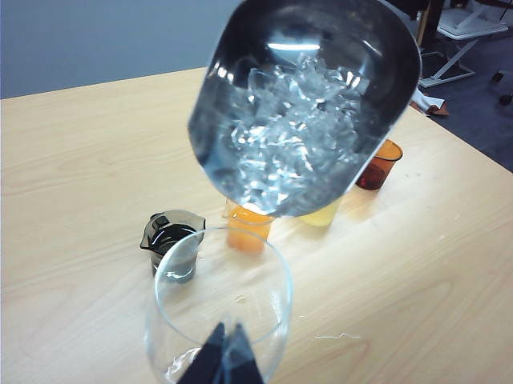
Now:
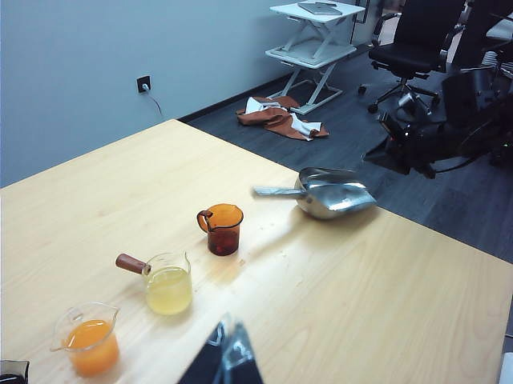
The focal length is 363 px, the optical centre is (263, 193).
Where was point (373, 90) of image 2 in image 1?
[511, 80]
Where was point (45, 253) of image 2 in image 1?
hidden
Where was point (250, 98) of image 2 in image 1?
hidden
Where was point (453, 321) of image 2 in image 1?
out of view
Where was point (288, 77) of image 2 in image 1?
hidden
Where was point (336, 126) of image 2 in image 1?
[458, 108]
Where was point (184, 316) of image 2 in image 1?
[323, 232]
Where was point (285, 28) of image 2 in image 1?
out of view
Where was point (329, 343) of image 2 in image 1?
[472, 302]
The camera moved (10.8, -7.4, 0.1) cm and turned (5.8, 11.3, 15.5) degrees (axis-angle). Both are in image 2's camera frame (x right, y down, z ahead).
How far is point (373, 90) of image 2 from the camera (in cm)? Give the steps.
In image 1: (511, 80)
Lens distortion: small
With the camera's turn undone = (511, 80) rotated by (-5.8, -11.3, -15.5) degrees = (384, 82)
Shift in x = 384 - 373 = 11 px
Pixels from centre = 384 - 263 = 121 px
Depth = (focal length · move right - pixels from centre · move ahead) / shift = (363 · 10.8 - 121 · 0.1) / 11 = (3920.4 - 12.1) / 11 = 3908.3 / 11 = 355.3 cm
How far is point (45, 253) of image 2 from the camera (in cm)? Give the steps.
In image 1: hidden, so can't triangulate
Depth ≈ 54.5 cm
